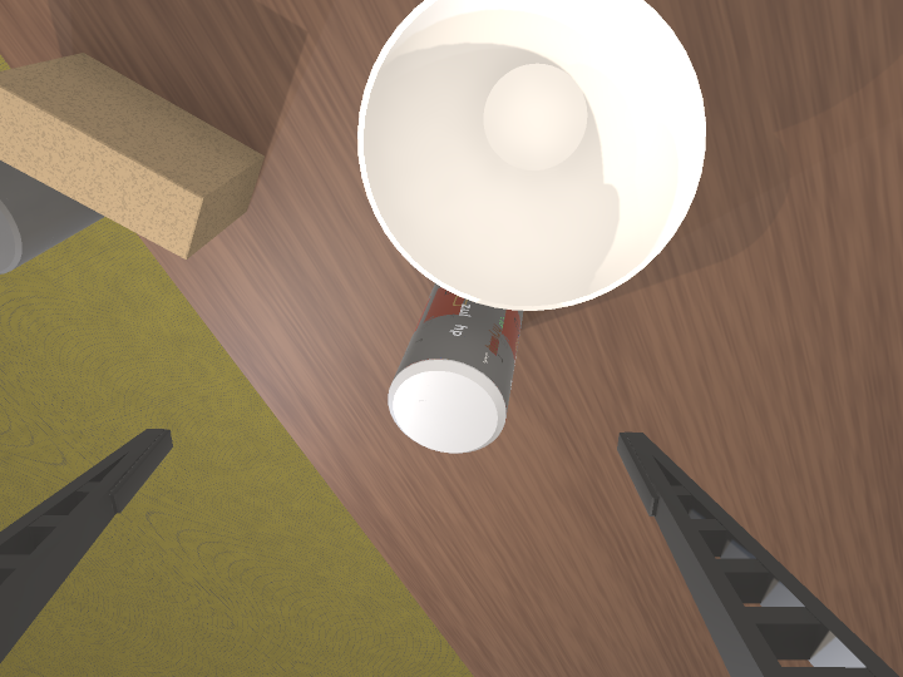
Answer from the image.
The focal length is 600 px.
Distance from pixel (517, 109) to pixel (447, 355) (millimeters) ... 150
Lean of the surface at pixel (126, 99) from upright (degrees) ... 0
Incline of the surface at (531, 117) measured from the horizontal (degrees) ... 0
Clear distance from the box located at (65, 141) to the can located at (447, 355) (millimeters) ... 138
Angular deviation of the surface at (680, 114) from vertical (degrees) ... 21
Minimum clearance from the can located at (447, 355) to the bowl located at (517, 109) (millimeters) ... 19
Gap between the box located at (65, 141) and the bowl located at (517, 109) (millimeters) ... 98
